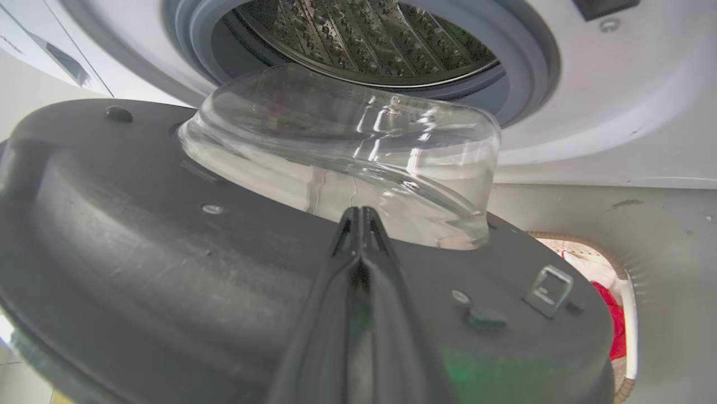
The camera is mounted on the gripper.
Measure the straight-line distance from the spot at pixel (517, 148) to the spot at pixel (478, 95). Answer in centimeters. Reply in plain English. The distance from the spot at pixel (517, 148) to the spot at pixel (478, 95) is 9.3 centimeters.
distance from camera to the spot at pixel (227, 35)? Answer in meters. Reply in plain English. From where the picture was taken, the spot at pixel (227, 35) is about 0.306 meters away.
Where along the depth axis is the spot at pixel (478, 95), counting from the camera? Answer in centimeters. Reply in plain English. Measured from the camera, the spot at pixel (478, 95) is 30.8 centimeters away.
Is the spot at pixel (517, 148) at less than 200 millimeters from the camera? no
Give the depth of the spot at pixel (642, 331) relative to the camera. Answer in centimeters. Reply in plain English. In camera coordinates, the spot at pixel (642, 331) has a depth of 41.3 centimeters.
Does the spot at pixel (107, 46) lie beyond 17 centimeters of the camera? yes
